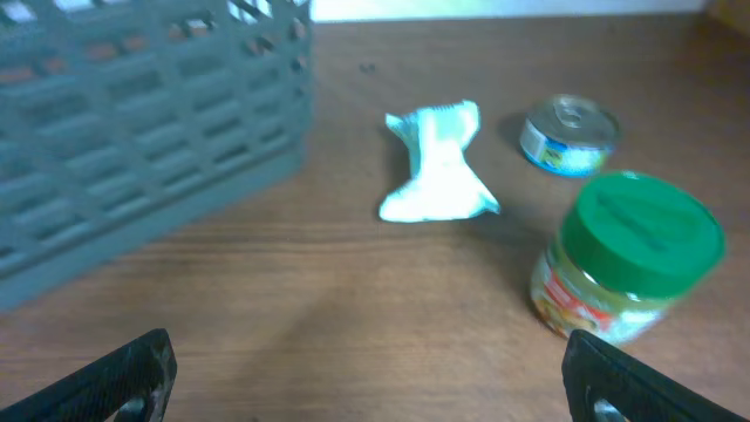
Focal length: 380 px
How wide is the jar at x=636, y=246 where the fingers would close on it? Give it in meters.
0.064m

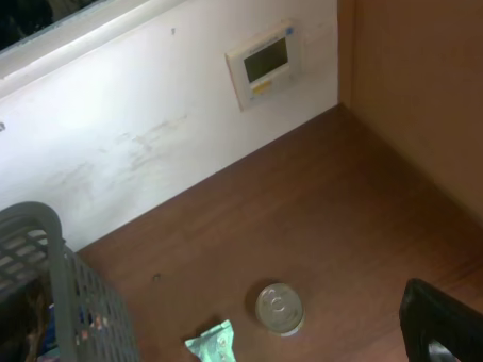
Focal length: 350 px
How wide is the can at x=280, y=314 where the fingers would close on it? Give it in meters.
0.077m

